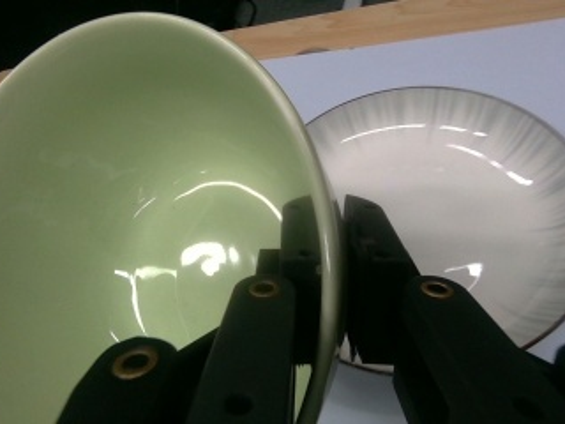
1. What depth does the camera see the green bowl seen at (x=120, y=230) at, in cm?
18.4 centimeters
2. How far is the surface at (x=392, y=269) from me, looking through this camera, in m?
0.074 meters
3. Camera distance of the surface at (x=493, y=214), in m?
0.215 meters
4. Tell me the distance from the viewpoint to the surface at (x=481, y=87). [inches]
10.8 inches
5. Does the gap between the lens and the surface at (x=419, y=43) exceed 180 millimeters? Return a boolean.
true
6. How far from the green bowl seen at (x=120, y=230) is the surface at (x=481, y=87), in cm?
25.9 centimeters
